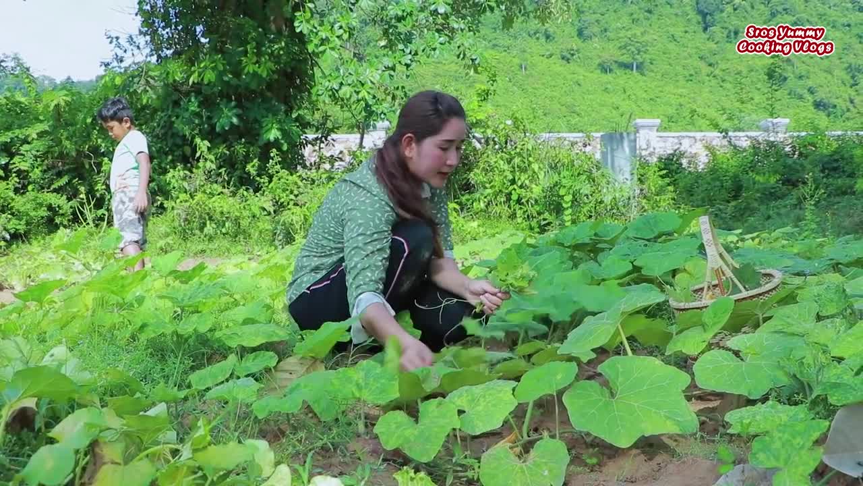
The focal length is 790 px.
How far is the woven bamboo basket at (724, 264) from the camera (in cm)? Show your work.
Edges: (669, 303), (782, 274)
Real size ≈ 35.9 cm
Size in pixels = sqrt((782 - 669)^2 + (303 - 274)^2) = 117 px
Depth = focal length * real size / size in pixels = 790 * 35.9 / 117 = 242.4 cm
